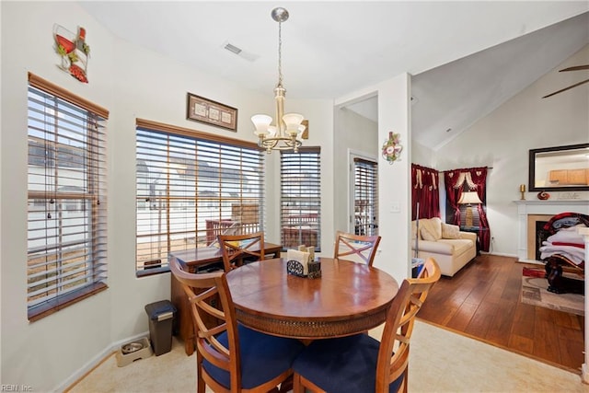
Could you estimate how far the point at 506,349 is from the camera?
6.81ft

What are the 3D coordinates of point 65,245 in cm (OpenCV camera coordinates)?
(-164, 35, 173)

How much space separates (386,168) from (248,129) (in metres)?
1.78

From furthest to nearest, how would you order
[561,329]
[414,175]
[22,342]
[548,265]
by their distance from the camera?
[414,175] > [548,265] > [561,329] > [22,342]

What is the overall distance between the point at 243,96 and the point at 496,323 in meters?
3.81

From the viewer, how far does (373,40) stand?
2209mm

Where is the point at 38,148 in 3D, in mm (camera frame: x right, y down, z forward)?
(-1630, -304, 1533)

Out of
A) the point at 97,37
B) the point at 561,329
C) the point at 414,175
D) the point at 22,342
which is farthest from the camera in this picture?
the point at 414,175

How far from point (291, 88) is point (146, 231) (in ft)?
7.67

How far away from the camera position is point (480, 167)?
5.79m

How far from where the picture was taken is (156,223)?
2.36m

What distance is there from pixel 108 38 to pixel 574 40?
22.4 ft

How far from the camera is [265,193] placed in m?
3.29

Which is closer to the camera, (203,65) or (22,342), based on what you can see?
(22,342)

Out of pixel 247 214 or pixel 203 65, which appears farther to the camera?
pixel 247 214

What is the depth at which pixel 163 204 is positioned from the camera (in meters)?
2.40

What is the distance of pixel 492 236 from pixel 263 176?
5.74m

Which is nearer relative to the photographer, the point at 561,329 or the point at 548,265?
the point at 561,329

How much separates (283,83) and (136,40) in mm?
1515

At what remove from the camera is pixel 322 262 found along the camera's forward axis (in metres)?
2.01

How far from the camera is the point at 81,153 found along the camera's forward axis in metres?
1.87

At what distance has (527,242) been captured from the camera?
16.5ft

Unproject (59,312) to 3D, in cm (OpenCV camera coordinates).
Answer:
(-158, 78, 162)
